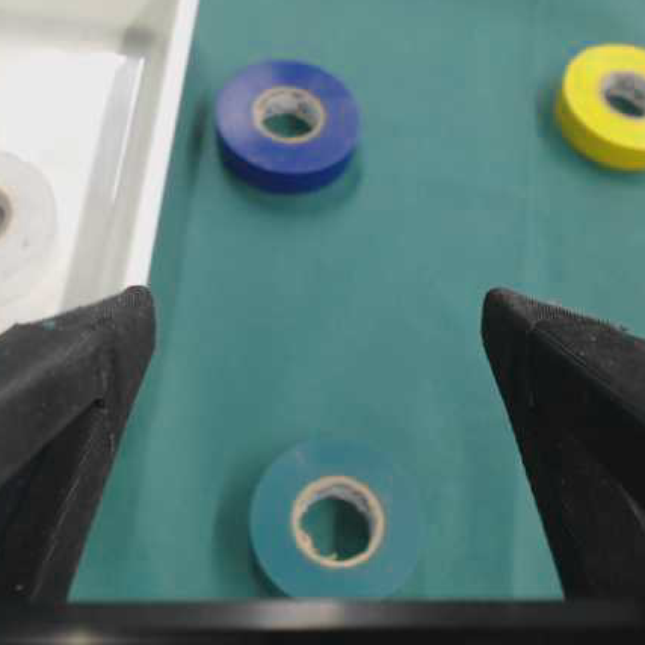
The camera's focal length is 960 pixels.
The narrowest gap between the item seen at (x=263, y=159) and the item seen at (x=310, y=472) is 13.5 cm.
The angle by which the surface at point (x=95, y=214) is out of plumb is 90 deg.
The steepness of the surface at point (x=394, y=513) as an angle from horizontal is 2 deg.
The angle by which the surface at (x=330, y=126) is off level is 5 deg.
